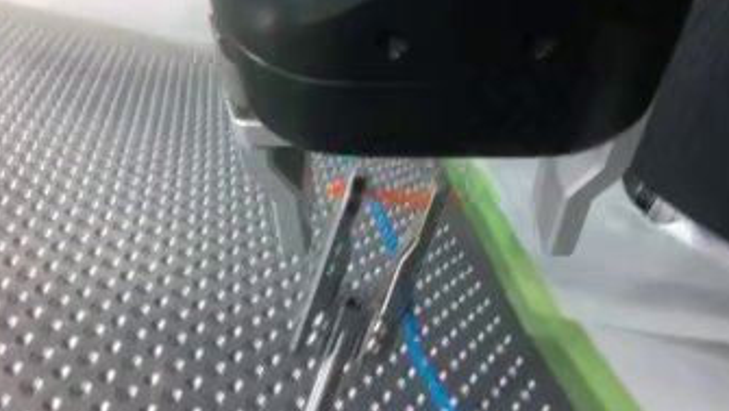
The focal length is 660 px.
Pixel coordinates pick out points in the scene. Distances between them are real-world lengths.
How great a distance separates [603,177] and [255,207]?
1.220 feet

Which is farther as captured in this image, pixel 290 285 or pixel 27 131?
pixel 27 131

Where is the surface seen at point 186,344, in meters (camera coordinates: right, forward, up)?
(-0.093, 0.347, -0.073)

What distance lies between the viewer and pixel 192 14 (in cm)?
117.8

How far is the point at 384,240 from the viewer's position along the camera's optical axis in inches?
19.98

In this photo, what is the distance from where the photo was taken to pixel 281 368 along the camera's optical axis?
0.352 meters

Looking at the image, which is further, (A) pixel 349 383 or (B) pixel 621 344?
(B) pixel 621 344

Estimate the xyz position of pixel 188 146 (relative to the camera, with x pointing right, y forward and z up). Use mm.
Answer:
(-146, 551, 49)

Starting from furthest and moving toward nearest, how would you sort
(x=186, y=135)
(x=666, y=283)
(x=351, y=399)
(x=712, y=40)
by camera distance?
1. (x=712, y=40)
2. (x=666, y=283)
3. (x=186, y=135)
4. (x=351, y=399)

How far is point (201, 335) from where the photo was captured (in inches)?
14.00

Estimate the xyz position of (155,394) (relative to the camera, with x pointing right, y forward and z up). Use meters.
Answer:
(-0.098, 0.313, -0.089)

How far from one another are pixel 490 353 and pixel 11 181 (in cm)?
32.6

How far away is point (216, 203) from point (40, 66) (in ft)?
0.835

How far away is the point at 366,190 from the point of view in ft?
0.598

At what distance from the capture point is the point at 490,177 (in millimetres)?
699

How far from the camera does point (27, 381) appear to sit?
0.982 feet

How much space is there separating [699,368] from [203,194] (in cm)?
38.4

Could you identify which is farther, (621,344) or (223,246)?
(621,344)

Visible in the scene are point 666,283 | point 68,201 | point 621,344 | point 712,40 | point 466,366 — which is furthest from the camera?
point 712,40

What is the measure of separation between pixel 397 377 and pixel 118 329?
0.151 meters

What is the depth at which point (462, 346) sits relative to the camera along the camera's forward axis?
41.6 cm

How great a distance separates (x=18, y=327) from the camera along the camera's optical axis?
32.5cm

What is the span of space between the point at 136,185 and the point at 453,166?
13.31 inches
